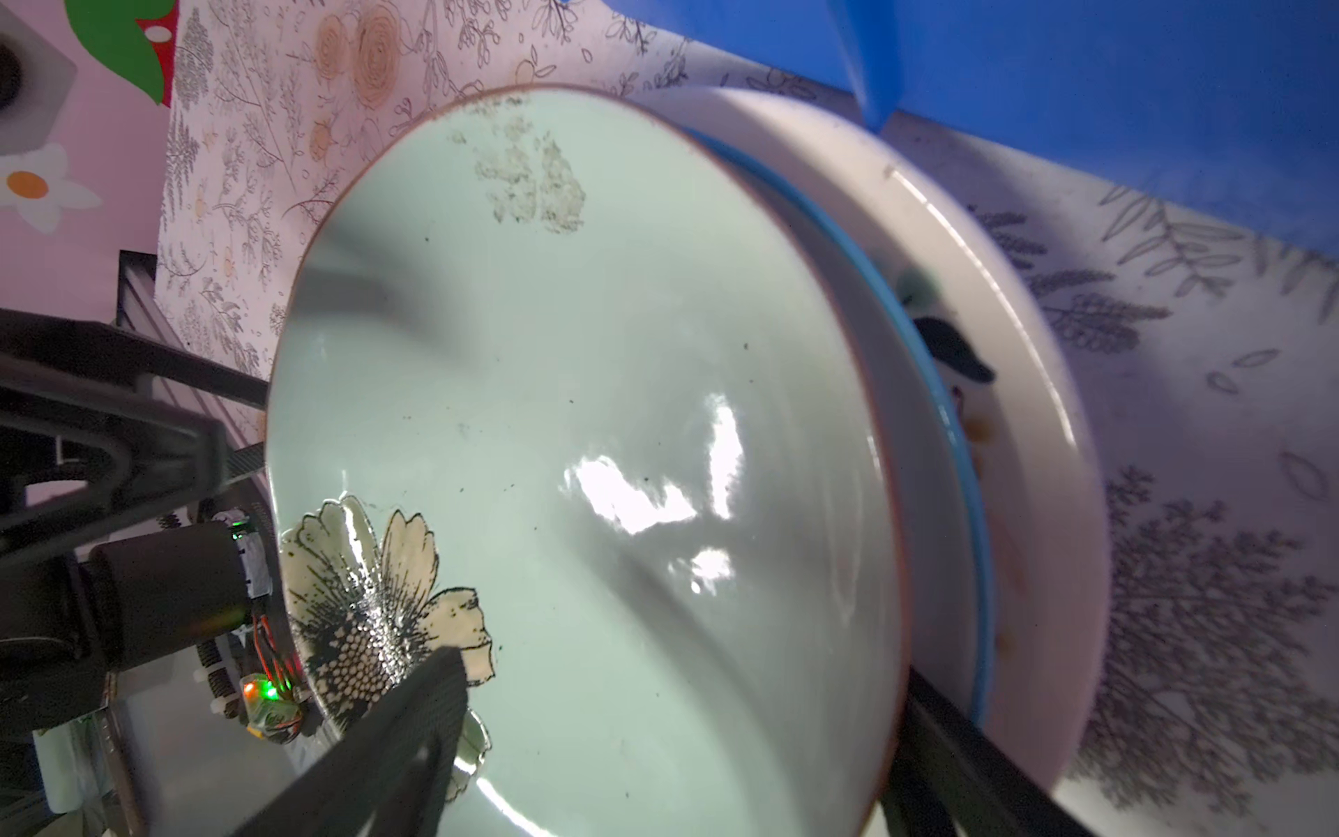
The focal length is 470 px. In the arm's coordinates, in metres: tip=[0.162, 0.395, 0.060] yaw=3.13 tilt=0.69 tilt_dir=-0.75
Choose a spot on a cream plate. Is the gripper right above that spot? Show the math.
Cream plate: at (579, 466)
Spot straight below the gripper: (696, 636)
Gap right in the picture: about -0.034 m
Gap up in the picture: about 0.035 m
Picture right, in the arm's axes = (cos(yaw), sin(yaw)) = (cos(3.13), sin(3.13)) = (-1.000, 0.012)
Picture up, in the arm's axes = (-sin(yaw), cos(yaw)) = (-0.012, -1.000)
Move = gap right * picture right + gap up * picture up = -0.034 * (-1.000, 0.012) + 0.035 * (-0.012, -1.000) = (0.034, -0.035) m
Goal = tip + move = (0.162, 0.395) + (0.034, -0.035) = (0.196, 0.360) m
Distance to move = sqrt(0.034^2 + (-0.035)^2) = 0.049 m
Lined up (within 0.02 m)? 0.049 >= 0.02, so no
